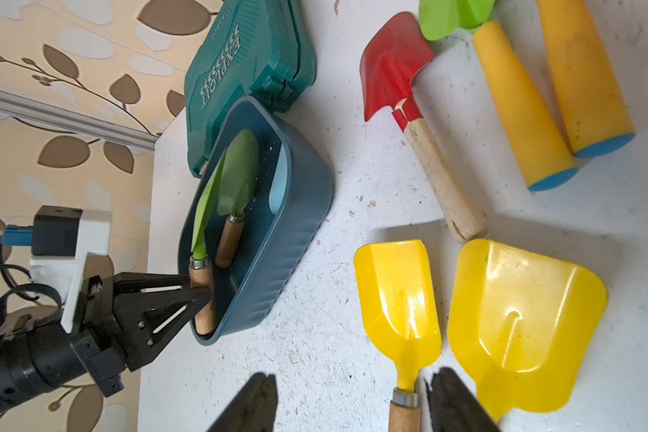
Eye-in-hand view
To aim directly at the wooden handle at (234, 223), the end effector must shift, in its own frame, down.
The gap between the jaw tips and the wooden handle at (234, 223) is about 29.6 cm.
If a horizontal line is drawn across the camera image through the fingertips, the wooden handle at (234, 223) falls above it.
